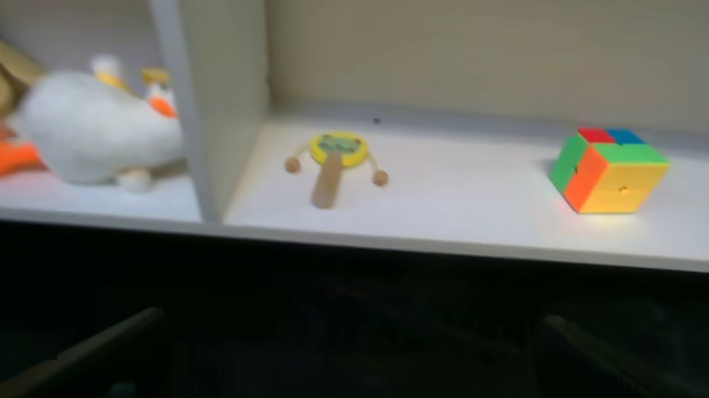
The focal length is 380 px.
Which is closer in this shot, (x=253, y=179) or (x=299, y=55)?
(x=253, y=179)

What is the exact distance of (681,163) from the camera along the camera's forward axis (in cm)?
37.9

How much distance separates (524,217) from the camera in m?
0.29

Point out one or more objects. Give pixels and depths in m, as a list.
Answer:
- rattle drum [335,160]: 0.313 m
- cube [607,168]: 0.269 m

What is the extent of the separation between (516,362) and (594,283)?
12.7cm

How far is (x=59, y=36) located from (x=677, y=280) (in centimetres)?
62.6

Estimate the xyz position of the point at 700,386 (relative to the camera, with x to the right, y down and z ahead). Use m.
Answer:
(0.256, 0.139, 0.281)

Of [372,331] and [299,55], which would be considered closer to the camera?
[372,331]

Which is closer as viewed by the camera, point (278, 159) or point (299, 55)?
point (278, 159)

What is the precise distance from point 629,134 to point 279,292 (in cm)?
31.2

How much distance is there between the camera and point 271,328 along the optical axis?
0.978 feet

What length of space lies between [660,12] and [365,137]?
30.0cm

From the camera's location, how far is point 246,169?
1.021 feet

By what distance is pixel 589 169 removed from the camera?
0.28m

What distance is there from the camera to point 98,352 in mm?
73

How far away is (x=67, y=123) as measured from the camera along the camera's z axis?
0.24 m

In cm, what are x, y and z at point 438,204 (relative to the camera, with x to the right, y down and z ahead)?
(6.5, 0.5, 29.6)

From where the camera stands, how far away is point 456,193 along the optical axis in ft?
1.01
